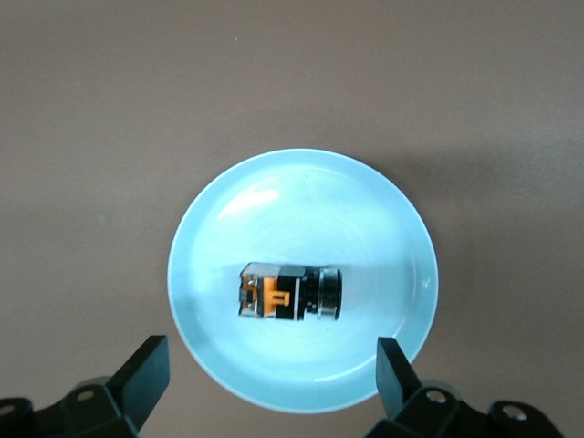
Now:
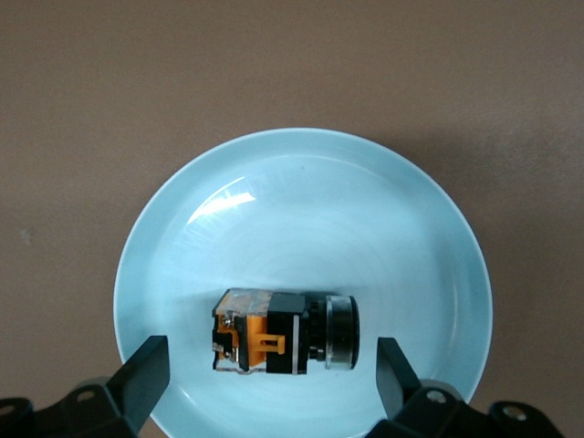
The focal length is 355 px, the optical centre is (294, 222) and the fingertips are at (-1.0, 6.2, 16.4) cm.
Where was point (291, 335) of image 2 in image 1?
[294, 292]
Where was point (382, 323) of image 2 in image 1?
[362, 291]
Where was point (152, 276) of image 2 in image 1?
[195, 252]
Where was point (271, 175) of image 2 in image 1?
[283, 181]
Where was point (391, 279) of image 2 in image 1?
[369, 259]
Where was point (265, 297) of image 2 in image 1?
[276, 268]
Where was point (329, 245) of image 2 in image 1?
[324, 233]
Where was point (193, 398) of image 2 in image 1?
[221, 343]
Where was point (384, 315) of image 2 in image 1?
[363, 284]
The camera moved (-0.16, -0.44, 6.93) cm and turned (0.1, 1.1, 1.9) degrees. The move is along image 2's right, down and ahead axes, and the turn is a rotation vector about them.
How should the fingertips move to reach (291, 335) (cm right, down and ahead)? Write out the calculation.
Same point in image 1: (294, 292)
Lens distortion: small
Corrected for the turn = (294, 292) rotated by (-0.1, -1.1, -1.9) degrees = (290, 293)
Parallax in y = 293 − 335 = -42 px
Pixels from centre = 293 − 222 = 71 px
Depth = (focal length × move down − pixels from centre × move ahead) ÷ parallax = (355 × (-0.44) − 71 × 6.93) ÷ (-42) = (-156.2 − 492.03) ÷ (-42) = -648.23 ÷ (-42) = 15.4 cm
Right of the camera = (x − centre x) × depth ÷ focal length = (291 − 294) × 15.4 ÷ 355 = -0.1 cm
Down from the camera = (y − centre y) × depth ÷ focal length = (335 − 222) × 15.4 ÷ 355 = 4.9 cm
From the fingertips = (right, down, depth) − fingertips = (-0.1, 4.9, 15.4) − (-1.0, 6.2, 16.4) = (0.9, -1.3, -1.0) cm
Would closing now pinch that exact spot? maybe
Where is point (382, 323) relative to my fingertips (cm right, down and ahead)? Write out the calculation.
Same point in image 1: (362, 291)
Lens distortion: small
Corrected for the turn = (362, 291) rotated by (-0.1, -1.1, -1.9) degrees = (357, 289)
Parallax in y = 289 − 323 = -34 px
Pixels from centre = 289 − 222 = 67 px
Depth = (focal length × move down − pixels from centre × move ahead) ÷ parallax = (355 × (-0.44) − 67 × 6.93) ÷ (-34) = (-156.2 − 464.31) ÷ (-34) = -620.51 ÷ (-34) = 18.3 cm
Right of the camera = (x − centre x) × depth ÷ focal length = (382 − 294) × 18.3 ÷ 355 = 4.5 cm
Down from the camera = (y − centre y) × depth ÷ focal length = (323 − 222) × 18.3 ÷ 355 = 5.2 cm
From the fingertips = (right, down, depth) − fingertips = (4.5, 5.2, 18.3) − (-1.0, 6.2, 16.4) = (5.5, -1.0, 1.9) cm
Would closing now pinch that exact spot? no
